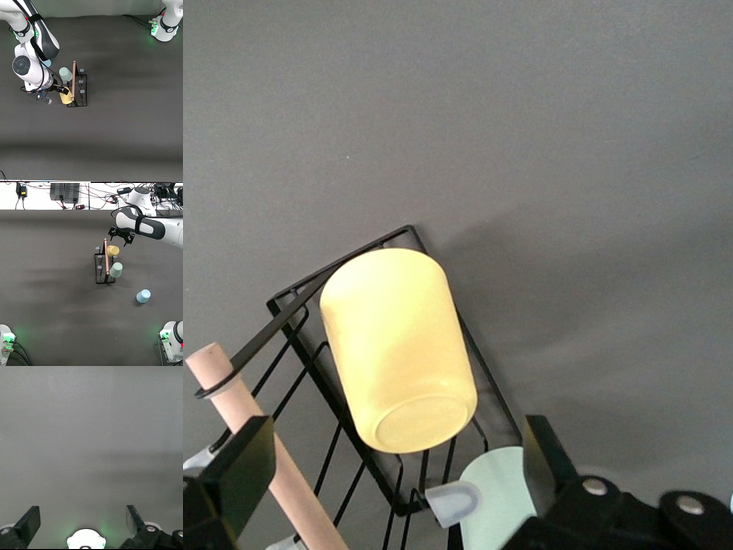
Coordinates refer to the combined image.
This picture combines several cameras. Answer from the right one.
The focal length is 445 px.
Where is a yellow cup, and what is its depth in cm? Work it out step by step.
Position in the image: (396, 347)
Edge pixels: (371, 251), (427, 448)
Span in pixels = sqrt((427 - 371)**2 + (448 - 251)**2) = 205 px
Physical span ~ 9.9 cm
Depth = focal length * physical span / span in pixels = 445 * 9.9 / 205 = 21.5 cm
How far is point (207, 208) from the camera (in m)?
0.340
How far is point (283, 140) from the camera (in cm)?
32.0
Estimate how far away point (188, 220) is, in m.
0.345
